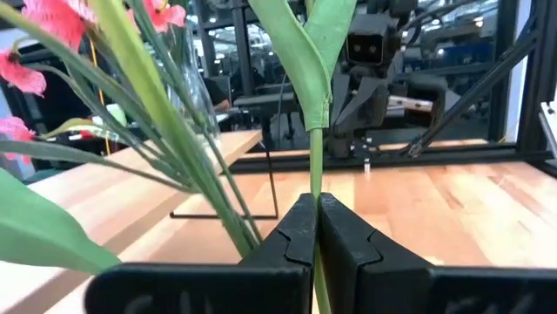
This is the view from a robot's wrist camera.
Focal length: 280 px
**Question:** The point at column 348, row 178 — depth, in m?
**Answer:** 0.58 metres.

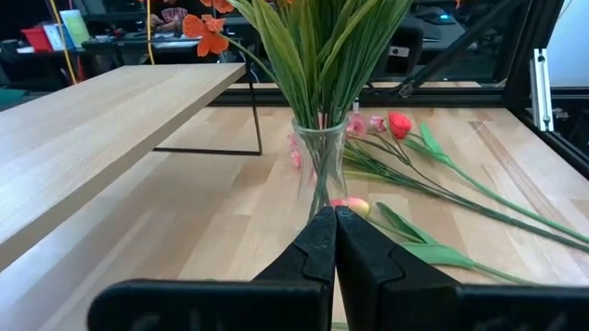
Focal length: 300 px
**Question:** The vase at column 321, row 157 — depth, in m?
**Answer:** 0.23 metres.

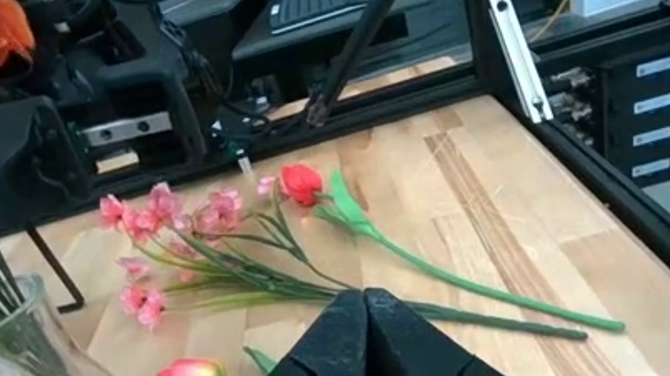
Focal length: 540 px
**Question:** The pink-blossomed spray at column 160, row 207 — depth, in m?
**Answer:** 0.47 metres.

